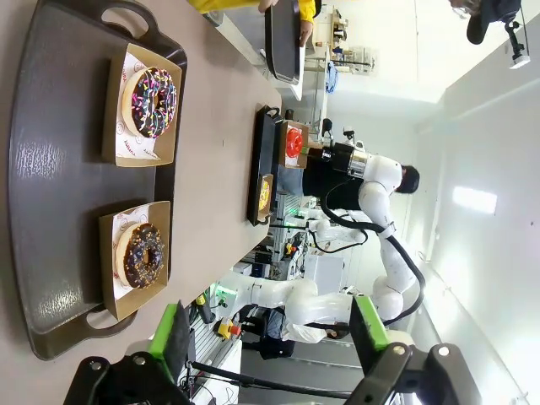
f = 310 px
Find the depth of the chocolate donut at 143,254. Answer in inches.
Approx. 15.4 in.
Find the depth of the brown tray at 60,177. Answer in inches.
Approx. 10.7 in.
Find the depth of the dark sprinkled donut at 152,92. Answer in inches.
Approx. 13.7 in.
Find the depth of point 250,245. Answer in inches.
Approx. 40.9 in.
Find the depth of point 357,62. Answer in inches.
Approx. 171.4 in.
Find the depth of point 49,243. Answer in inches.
Approx. 10.5 in.
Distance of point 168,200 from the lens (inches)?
Approx. 18.2 in.
